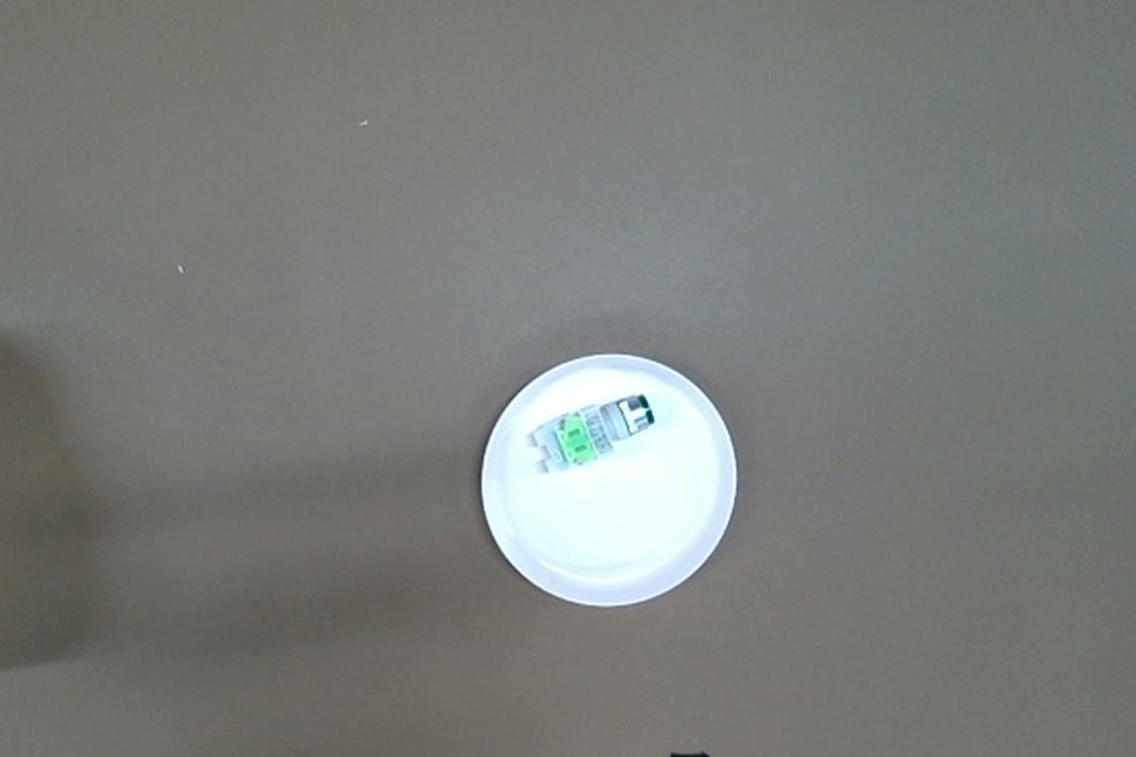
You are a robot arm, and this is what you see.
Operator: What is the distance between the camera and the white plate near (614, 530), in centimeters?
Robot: 59.7cm
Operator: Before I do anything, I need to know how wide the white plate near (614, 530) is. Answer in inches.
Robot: 7.2in
